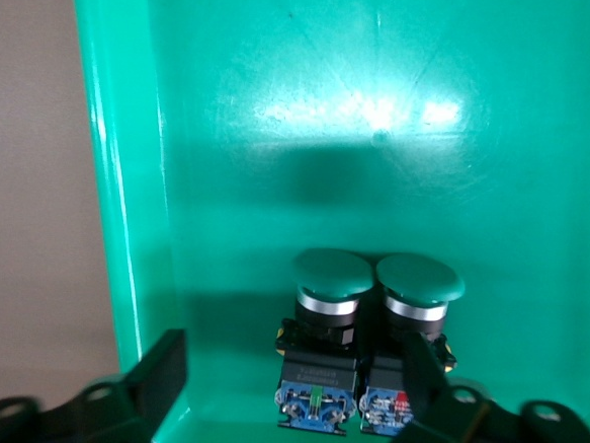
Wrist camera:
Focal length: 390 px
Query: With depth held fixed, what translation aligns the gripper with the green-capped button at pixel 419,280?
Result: right by 5.3 cm / up by 2.3 cm
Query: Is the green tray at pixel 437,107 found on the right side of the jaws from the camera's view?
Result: yes
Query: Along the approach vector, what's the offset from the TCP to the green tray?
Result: approx. 2.8 cm
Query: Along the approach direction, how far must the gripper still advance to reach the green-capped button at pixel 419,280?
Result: approx. 1.3 cm
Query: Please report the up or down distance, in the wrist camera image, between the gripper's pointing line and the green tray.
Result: up by 10.0 cm
